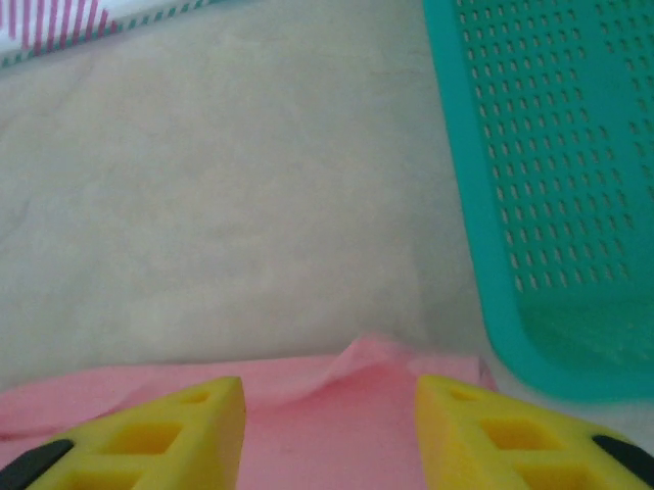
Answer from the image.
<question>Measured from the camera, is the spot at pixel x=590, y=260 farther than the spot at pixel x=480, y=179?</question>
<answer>Yes</answer>
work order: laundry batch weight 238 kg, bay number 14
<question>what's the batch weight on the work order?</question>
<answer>238 kg</answer>
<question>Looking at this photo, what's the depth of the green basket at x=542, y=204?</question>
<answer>Roughly 26.4 centimetres</answer>
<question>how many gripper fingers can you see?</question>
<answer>there are two gripper fingers.</answer>
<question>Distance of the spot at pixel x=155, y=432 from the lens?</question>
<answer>Roughly 7.1 centimetres</answer>
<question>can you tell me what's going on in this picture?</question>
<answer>a yellow gripper is reaching over a pale, greyish surface with some pink fabric lying between its fingers. there's a green plastic basket with small holes on the right, and a bit of something with pink and white stripes in the top left corner.</answer>
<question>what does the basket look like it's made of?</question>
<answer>plastic</answer>
